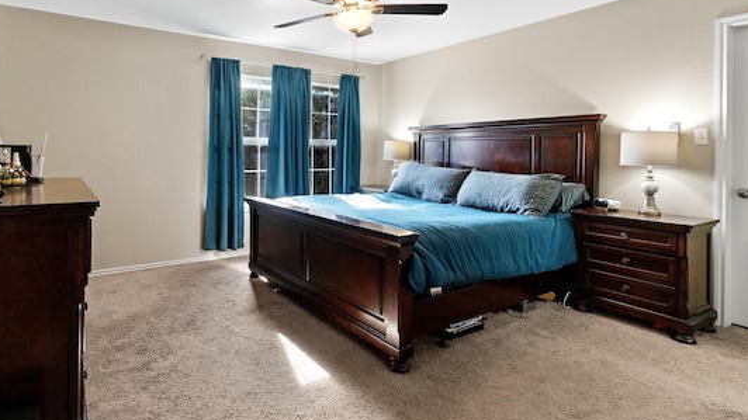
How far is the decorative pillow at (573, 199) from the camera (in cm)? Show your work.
Opposite edges: (555, 200), (590, 200)
Physical size ≈ 28.1 cm
Size in the image = 590 − 555 = 35 px
Focal length ≈ 420 px
Distance = focal length × physical size / size in the image = 420 × 28.1 / 35 = 337.2 cm
